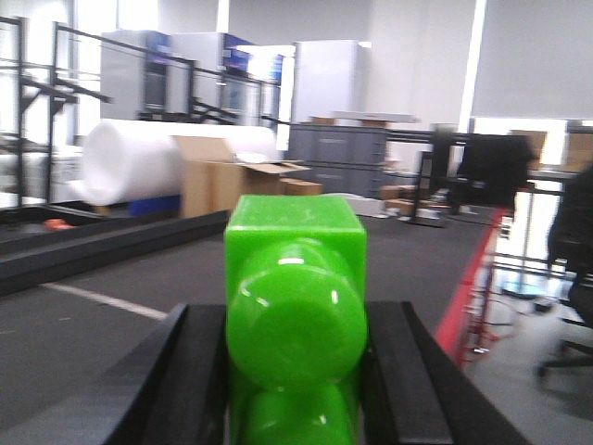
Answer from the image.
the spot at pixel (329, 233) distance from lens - 4.2 inches
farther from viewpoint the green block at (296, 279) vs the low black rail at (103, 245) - the low black rail
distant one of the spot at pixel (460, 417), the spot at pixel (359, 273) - the spot at pixel (359, 273)
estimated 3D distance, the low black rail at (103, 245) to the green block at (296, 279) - 50.1 inches
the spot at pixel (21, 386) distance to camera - 27.2 inches
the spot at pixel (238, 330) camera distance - 3.7 inches
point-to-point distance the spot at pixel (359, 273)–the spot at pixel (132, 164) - 71.4 inches
